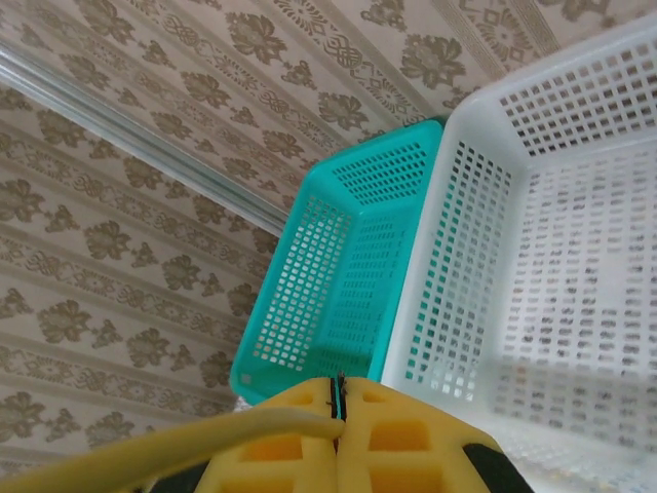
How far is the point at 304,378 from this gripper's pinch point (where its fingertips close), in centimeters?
49.5

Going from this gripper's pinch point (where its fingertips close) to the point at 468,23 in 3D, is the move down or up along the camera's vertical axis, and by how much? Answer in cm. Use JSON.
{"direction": "up", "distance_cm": 23.6}

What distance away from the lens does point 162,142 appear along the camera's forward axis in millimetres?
705

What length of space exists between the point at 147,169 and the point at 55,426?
17.05 inches

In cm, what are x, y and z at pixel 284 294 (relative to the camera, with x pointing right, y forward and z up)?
(-6.7, 57.7, -6.9)

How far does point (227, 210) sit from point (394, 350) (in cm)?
55.8

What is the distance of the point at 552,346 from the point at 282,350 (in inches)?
13.60

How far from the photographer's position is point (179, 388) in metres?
0.711

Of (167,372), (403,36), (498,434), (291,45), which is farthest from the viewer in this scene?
(167,372)

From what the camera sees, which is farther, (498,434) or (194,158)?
(194,158)

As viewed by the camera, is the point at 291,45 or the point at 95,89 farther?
the point at 95,89

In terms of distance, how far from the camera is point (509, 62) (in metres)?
0.380

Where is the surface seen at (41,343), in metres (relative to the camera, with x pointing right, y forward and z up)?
(-0.434, 0.593, -0.146)

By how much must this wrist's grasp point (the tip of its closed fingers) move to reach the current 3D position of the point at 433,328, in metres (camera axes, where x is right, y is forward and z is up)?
(0.091, 0.268, -0.038)

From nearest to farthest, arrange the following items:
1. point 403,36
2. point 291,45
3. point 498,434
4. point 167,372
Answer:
point 498,434
point 403,36
point 291,45
point 167,372

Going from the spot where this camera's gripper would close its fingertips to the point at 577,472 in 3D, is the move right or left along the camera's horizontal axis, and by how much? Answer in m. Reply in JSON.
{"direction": "right", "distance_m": 0.184}

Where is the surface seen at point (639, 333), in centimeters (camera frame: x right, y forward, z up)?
(23.6, 30.4, -6.7)

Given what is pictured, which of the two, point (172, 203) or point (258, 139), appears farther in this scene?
point (172, 203)

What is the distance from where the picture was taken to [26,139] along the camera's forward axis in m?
0.606

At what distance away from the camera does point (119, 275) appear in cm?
67.0

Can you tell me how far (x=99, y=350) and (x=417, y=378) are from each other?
21.22 inches

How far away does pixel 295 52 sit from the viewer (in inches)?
17.54

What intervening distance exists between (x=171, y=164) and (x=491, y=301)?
58.8 centimetres

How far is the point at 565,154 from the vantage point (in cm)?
41.3

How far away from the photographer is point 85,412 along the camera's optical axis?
619 mm

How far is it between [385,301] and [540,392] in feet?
0.730

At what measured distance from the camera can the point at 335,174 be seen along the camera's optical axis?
605 mm
